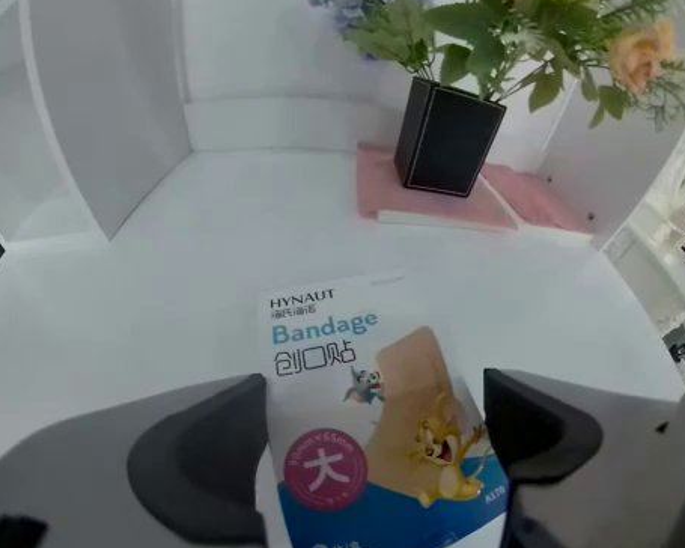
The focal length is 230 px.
Q1. Check which of the spot at <301, 399> and the spot at <280, 154> is farther from the camera.
A1. My answer is the spot at <280, 154>.

Q2. Check which of the spot at <464, 270> and the spot at <505, 213> is farther from the camera.
A2. My answer is the spot at <505, 213>.

Q3. Check which of the spot at <286, 191> and the spot at <196, 134> is farther from the camera.
A3. My answer is the spot at <196, 134>.

Q4. For this image, is the spot at <297, 172> less than 5 in away from the camera? (yes/no)
A4. no

Q5. How far apart are the spot at <464, 270> and the spot at <280, 154> in real space, point to point? Answer in inches.
A5. It's about 12.2 in.

Q6. In three-dimensional space, how far apart are the spot at <196, 134> and the spot at <286, 191>? Answer in inches.
A6. Approximately 8.8 in.

